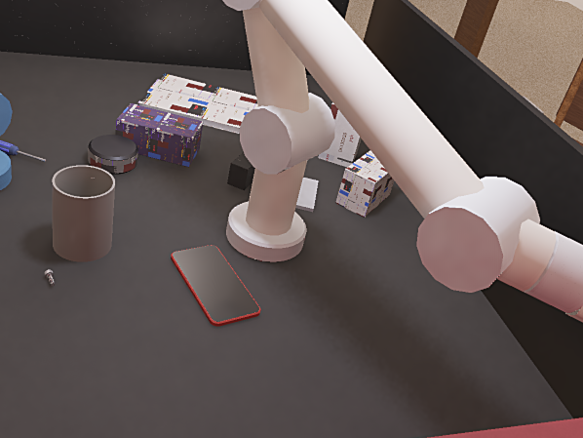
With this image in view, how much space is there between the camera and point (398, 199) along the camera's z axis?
1.26 metres

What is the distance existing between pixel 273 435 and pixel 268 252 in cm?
31.7

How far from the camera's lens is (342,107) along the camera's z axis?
791mm

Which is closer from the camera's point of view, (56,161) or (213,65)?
(56,161)

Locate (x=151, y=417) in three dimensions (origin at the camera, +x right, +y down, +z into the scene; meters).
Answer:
(-0.161, 0.227, 0.754)

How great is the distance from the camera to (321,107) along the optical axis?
958 millimetres

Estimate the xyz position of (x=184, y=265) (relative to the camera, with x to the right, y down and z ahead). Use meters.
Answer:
(-0.157, 0.069, 0.967)

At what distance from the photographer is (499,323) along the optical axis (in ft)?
3.34

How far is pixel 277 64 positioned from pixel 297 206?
0.33 meters

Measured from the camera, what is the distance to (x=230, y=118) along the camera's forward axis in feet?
4.49

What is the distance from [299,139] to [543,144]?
0.42 metres

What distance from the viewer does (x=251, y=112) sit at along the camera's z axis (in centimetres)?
92.5

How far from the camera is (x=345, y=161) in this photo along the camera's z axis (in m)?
1.32

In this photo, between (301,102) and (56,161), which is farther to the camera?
(56,161)

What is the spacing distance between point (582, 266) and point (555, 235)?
4.2 centimetres

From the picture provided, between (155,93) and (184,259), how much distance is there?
54.7cm

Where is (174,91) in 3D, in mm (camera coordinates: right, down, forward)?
(-255, -277, 1421)

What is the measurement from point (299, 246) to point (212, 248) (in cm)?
13.9

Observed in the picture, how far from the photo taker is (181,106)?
4.490ft

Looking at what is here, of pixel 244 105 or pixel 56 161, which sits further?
pixel 244 105

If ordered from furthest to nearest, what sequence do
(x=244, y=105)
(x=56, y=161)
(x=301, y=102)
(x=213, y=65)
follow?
(x=213, y=65), (x=244, y=105), (x=56, y=161), (x=301, y=102)

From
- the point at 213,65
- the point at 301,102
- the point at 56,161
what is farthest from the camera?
the point at 213,65

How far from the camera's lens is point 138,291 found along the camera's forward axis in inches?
36.09
